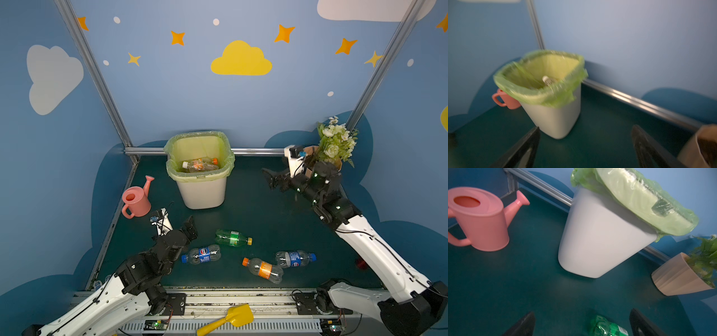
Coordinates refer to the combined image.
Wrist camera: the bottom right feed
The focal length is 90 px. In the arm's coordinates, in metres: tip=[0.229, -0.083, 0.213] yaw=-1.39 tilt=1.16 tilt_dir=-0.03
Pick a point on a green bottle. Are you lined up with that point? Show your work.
Green bottle: at (607, 328)
Going straight down, the gripper lands at: (544, 328)
Error right in the picture ≈ 0.152 m
Error up in the picture ≈ 0.001 m
Picture right, in the arm's axes = (cos(yaw), sin(yaw)) = (cos(-1.39), sin(-1.39)) = (0.180, -0.984)
Picture up, in the arm's axes = (-sin(yaw), cos(yaw)) = (0.984, 0.180)
Move = error right * picture right + error up * picture up = 0.152 * (0.180, -0.984) + 0.001 * (0.984, 0.180) = (0.028, -0.149) m
Target = tip + move = (0.229, -0.083) + (0.028, -0.149) = (0.257, -0.232) m
Length of the move = sqrt(0.028^2 + (-0.149)^2) = 0.152 m
Lined up (within 0.02 m)? 0.152 >= 0.02, so no
